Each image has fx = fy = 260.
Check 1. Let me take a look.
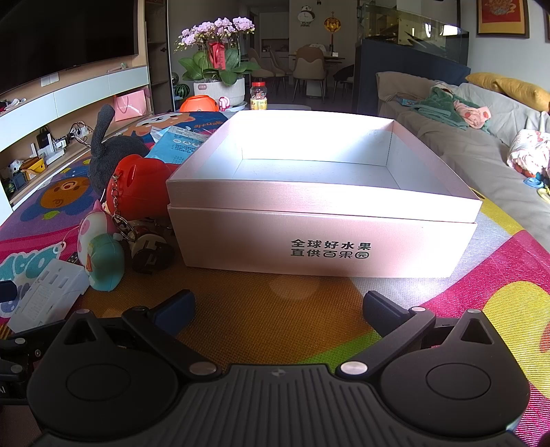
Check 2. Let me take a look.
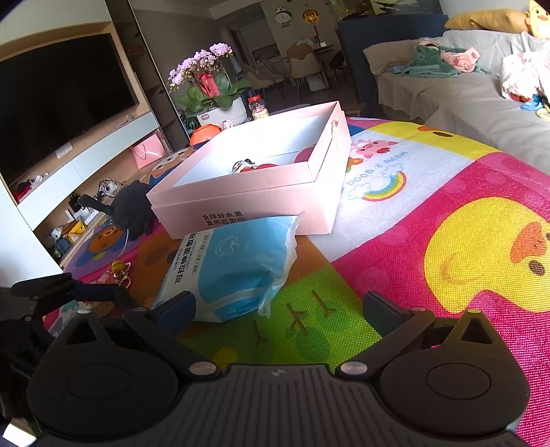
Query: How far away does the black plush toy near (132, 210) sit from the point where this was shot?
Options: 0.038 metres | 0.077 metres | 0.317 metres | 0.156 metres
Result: 0.317 metres
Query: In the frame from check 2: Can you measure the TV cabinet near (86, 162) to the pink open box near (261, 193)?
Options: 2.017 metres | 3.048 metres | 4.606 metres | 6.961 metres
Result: 2.017 metres
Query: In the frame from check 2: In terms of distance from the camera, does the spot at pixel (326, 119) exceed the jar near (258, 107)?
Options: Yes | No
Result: No
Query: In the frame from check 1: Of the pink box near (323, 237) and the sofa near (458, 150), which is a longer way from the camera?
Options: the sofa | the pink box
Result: the sofa
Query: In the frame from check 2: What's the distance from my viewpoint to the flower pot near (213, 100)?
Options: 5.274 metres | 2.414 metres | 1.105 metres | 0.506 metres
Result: 1.105 metres
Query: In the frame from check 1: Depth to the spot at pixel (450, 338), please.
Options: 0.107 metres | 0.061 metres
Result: 0.061 metres
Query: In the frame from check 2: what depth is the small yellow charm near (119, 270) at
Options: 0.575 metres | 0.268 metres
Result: 0.268 metres
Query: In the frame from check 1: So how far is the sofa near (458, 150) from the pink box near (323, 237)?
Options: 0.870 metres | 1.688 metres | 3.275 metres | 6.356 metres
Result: 0.870 metres
